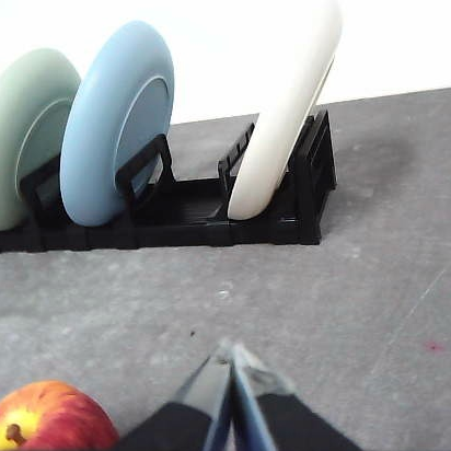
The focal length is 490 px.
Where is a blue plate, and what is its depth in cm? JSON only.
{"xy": [123, 103], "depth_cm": 40.3}
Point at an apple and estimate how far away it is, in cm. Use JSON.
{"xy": [47, 415], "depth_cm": 22.2}
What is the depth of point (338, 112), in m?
0.701
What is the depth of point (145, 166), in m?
0.497
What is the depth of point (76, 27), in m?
0.800
